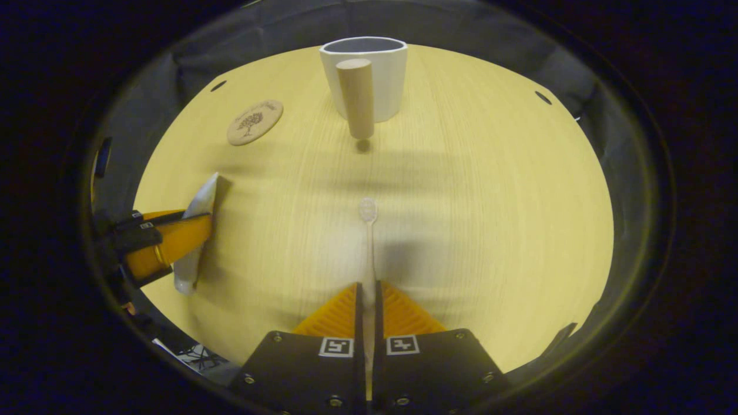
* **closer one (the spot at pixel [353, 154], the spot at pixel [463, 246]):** the spot at pixel [463, 246]
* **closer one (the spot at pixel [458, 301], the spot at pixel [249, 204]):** the spot at pixel [458, 301]
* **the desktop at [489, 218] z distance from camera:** 15 centimeters
